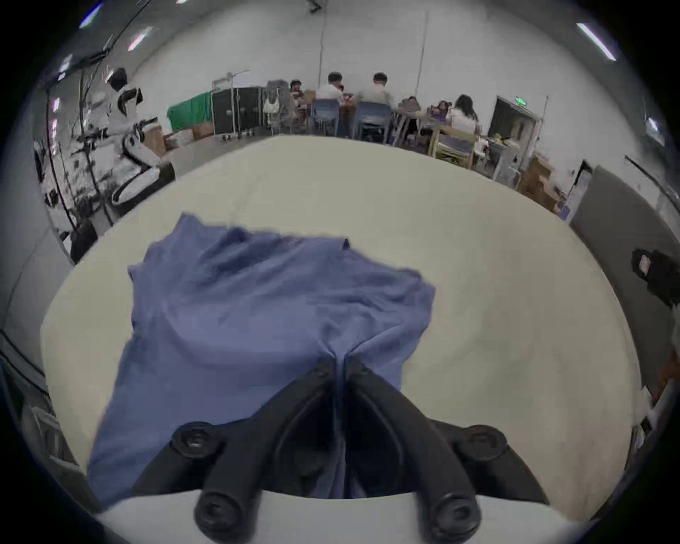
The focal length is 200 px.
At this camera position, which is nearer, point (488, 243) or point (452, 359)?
point (452, 359)

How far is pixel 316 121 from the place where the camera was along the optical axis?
2572mm

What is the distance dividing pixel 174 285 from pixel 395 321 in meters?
0.23

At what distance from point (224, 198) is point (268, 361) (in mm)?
403

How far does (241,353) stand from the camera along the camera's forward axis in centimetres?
13.6

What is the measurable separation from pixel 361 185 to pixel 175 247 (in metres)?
0.42

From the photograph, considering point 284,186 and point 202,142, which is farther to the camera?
point 202,142

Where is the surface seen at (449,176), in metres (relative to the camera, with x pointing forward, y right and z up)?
(0.669, 0.439, 0.386)

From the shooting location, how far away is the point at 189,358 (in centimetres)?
12.9

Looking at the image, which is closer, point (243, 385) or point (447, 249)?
point (243, 385)

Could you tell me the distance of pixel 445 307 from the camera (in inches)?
9.00

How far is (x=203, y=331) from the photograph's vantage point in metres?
0.14

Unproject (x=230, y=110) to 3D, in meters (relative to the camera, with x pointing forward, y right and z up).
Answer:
(3.022, -2.418, 3.580)

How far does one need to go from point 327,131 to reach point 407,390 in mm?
3813

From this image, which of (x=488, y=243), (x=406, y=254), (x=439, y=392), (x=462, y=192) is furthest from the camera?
(x=462, y=192)

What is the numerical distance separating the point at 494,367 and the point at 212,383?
285mm

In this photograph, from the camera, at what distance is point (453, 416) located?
0.14 m

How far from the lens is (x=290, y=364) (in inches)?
5.27

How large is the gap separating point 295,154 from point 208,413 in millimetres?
787

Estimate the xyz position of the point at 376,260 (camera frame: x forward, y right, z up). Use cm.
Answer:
(27.4, 5.0, 1.7)

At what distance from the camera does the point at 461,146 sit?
6.188 feet

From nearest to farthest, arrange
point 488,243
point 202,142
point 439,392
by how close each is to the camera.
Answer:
1. point 439,392
2. point 488,243
3. point 202,142

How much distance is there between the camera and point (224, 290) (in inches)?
6.98
